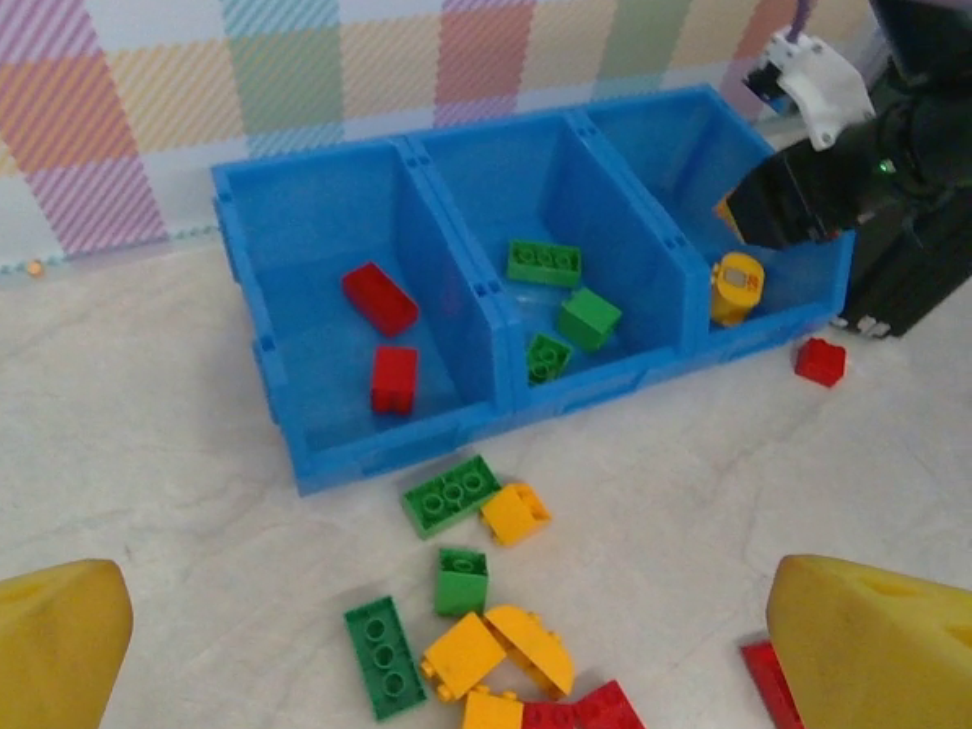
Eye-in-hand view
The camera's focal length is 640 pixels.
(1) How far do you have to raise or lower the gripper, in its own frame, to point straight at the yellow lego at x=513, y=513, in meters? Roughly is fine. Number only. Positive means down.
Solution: 0.21
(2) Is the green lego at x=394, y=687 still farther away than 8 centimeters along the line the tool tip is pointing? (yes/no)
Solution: yes
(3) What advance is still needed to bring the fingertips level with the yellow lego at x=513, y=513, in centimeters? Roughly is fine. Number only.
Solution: 27
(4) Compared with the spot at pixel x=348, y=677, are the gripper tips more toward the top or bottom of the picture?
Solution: top
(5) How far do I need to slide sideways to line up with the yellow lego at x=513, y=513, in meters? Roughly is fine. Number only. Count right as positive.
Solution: 0.05
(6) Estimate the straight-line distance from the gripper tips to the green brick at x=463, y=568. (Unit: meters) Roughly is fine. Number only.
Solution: 0.34
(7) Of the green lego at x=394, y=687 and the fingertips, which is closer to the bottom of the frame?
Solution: the green lego at x=394, y=687
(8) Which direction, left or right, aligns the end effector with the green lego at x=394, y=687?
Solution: left
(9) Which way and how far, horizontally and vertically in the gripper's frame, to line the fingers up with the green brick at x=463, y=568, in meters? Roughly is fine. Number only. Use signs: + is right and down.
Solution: [0.01, 0.24]
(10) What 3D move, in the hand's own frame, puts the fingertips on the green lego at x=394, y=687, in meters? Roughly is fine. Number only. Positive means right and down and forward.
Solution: [-0.03, 0.27, 0.18]
